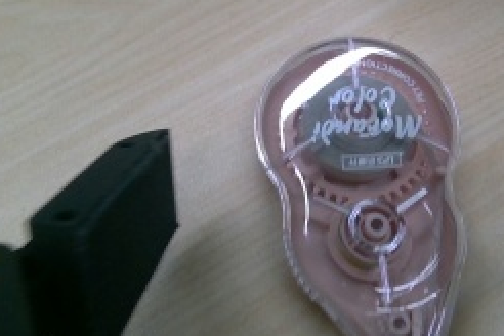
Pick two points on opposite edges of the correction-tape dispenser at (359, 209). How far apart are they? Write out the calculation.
Actual span ≈ 4.1 cm
Opposite edges: (282, 215), (454, 203)
Span in pixels = √((454 − 282)² + (215 − 203)²) = 172 px
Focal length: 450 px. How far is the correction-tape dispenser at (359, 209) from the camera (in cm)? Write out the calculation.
Distance = focal length × actual span ÷ span in pixels = 450 × 4.1 ÷ 172 = 10.7 cm
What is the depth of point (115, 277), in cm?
6.9
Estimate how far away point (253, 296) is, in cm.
10.3
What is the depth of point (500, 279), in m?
0.106
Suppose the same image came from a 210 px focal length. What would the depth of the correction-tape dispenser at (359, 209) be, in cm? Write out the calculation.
Distance = focal length × actual span ÷ span in pixels = 210 × 4.1 ÷ 172 = 5.0 cm
